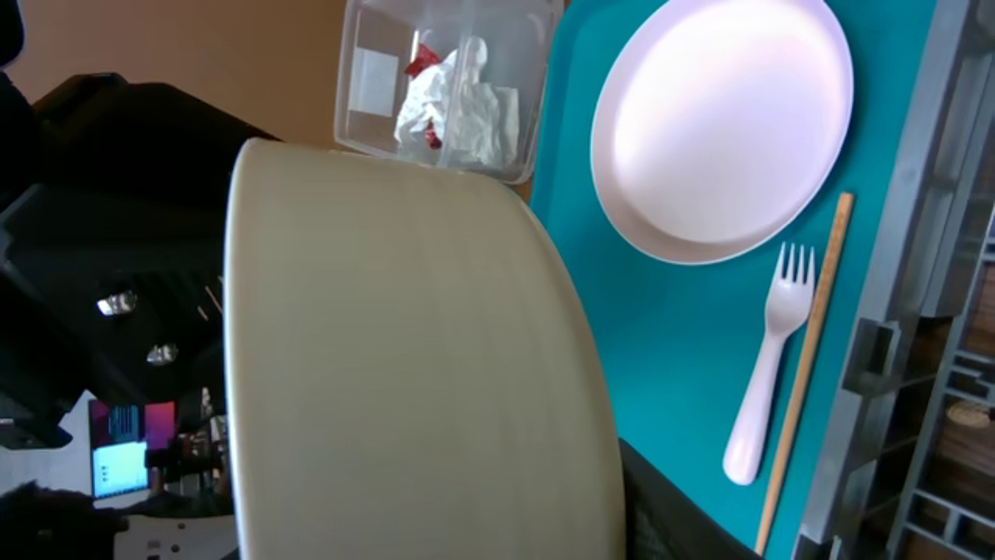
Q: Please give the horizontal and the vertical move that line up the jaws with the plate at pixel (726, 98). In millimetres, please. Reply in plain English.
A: Adjust 153 millimetres right and 41 millimetres up.
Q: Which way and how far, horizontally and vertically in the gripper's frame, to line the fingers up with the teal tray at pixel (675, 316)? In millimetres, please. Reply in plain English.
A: Aligning the claw with the teal tray at pixel (675, 316) in the gripper's own frame takes 133 millimetres right and 109 millimetres down.
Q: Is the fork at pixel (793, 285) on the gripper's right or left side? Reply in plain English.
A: I'd say right.
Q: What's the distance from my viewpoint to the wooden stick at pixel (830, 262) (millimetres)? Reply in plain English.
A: I'd estimate 283 millimetres.
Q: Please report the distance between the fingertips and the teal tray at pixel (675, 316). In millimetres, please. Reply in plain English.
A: The gap is 307 millimetres.
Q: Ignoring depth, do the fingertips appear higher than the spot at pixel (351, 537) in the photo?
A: Yes.
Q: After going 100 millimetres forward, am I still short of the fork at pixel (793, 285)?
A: yes
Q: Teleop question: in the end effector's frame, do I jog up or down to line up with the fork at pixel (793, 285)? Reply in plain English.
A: For pointing at the fork at pixel (793, 285), the required vertical shift in the tool frame is down.
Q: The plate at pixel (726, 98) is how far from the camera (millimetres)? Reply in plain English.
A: Estimated at 333 millimetres.
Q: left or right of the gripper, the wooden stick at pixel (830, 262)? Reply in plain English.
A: That's right.
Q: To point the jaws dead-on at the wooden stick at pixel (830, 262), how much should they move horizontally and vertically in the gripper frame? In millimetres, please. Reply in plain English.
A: The gripper should go 190 millimetres right and 38 millimetres down.
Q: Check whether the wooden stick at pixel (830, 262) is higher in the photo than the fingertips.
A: Yes.
